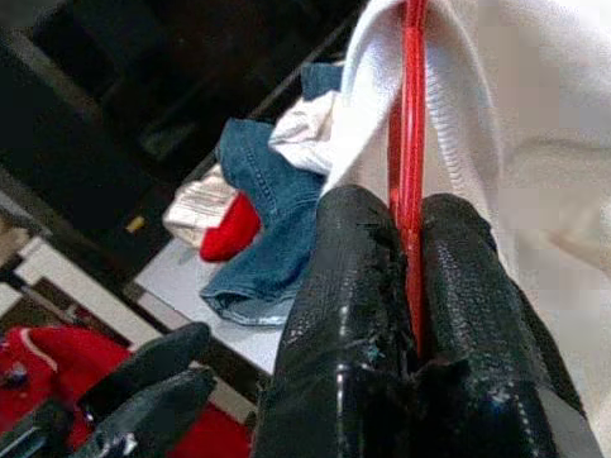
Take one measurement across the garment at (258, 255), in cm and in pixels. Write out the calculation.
Real size ≈ 19.8 cm
Endpoints: (250, 323), (271, 150)
Size in the image = √((271 − 250)² + (323 − 150)²) = 174 px
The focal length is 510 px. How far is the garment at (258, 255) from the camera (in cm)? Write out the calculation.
Distance = focal length × real size / size in the image = 510 × 19.8 / 174 = 58.0 cm
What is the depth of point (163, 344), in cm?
30.2
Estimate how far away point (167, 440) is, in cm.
23.7
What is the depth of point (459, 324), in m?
0.062
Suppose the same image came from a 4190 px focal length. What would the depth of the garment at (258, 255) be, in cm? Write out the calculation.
Distance = focal length × real size / size in the image = 4190 × 19.8 / 174 = 476.8 cm
